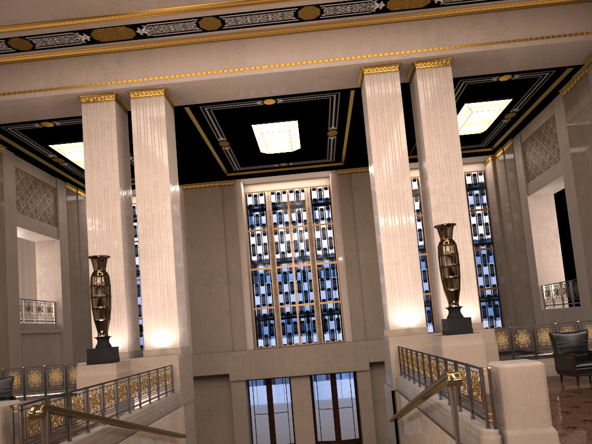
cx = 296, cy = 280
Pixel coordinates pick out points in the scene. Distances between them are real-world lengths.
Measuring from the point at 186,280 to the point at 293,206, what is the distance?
441 centimetres

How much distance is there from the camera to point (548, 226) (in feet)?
47.5

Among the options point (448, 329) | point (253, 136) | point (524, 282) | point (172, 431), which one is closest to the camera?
point (448, 329)

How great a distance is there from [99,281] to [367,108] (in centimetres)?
606

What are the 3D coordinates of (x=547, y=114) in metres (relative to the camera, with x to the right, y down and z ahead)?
(6.45, -4.27, 13.07)

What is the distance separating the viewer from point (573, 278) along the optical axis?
55.4 feet

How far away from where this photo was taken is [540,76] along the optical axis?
38.1 feet

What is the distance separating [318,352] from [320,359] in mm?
228

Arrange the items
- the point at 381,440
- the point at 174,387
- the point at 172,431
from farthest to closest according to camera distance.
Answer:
the point at 381,440 > the point at 174,387 > the point at 172,431

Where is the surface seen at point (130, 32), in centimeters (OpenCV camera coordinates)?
(-321, -481, 988)

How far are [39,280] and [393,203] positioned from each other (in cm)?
1088

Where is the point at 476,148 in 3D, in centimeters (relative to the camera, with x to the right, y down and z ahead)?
(578, -423, 1636)

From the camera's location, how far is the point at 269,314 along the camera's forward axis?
17.2 m

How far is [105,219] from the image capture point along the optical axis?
33.4ft

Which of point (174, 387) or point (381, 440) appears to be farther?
point (381, 440)

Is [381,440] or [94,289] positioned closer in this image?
[94,289]

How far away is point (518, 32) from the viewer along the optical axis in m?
9.95

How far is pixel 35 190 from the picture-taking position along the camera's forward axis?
46.4ft

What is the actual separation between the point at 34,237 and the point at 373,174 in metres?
10.1

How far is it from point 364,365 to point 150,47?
10.6m

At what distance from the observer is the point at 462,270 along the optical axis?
9764 millimetres

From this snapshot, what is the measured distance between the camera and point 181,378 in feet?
31.8

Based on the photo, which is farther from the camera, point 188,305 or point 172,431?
point 188,305
